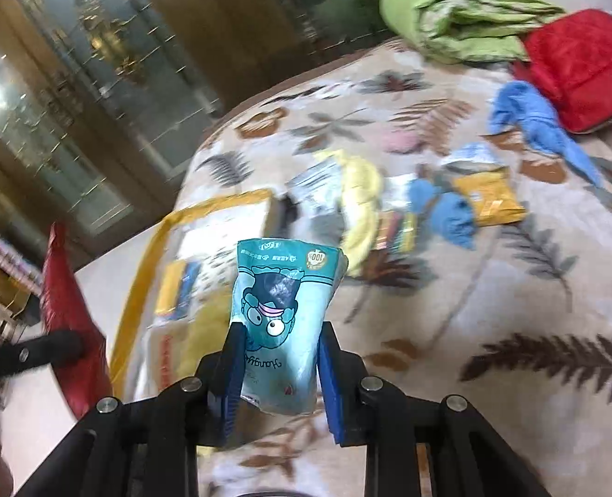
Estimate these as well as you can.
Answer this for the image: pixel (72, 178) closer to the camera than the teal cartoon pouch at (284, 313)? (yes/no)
No
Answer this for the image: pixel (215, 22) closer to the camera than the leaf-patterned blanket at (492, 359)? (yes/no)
No
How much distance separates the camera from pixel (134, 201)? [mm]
Roughly 1396 mm from the viewpoint.
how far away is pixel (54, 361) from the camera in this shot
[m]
0.10 m from the camera.
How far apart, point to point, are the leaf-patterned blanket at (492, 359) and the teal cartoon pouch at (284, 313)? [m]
That's roughly 0.18 m.
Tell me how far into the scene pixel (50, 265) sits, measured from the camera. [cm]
13 cm from the camera.
